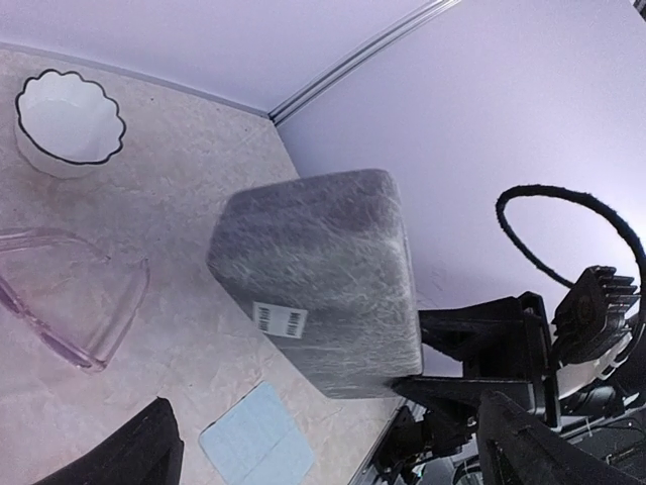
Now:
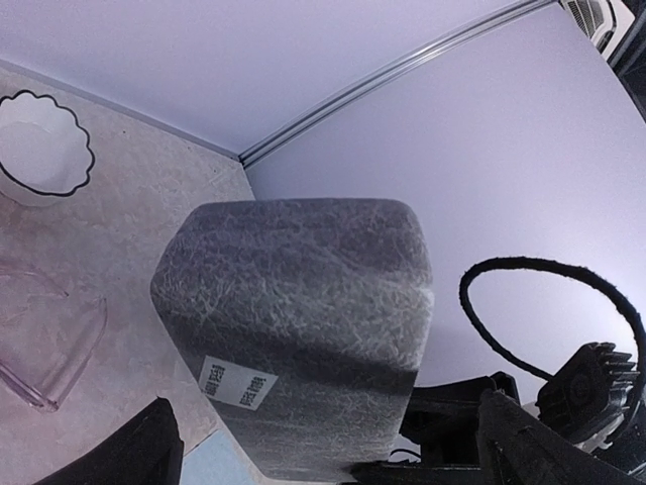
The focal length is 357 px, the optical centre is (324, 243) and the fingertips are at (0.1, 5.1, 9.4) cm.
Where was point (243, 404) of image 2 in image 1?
[290, 335]
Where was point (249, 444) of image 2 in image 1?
[304, 367]
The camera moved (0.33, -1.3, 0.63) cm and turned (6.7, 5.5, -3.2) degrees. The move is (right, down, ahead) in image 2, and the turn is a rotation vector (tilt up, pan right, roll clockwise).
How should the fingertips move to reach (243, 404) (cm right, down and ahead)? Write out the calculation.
Match in image 1: (290, 335)
Lens distortion: too large to triangulate
Depth ≈ 10.4 cm
Right of the camera ≈ -2.6 cm
Down from the camera ≈ 5.1 cm
From the fingertips = (right, down, depth) - fingertips = (-2.6, 5.1, 10.4) - (0.1, 5.1, 9.4) = (-2.7, 0.0, 1.0) cm
Between the fingers? maybe
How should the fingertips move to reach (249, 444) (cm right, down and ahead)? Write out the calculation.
Match in image 1: (304, 367)
Lens distortion: too large to triangulate
Depth ≈ 12.6 cm
Right of the camera ≈ -3.0 cm
Down from the camera ≈ 8.1 cm
From the fingertips = (right, down, depth) - fingertips = (-3.0, 8.1, 12.6) - (0.1, 5.1, 9.4) = (-3.1, 3.0, 3.2) cm
Between the fingers? no
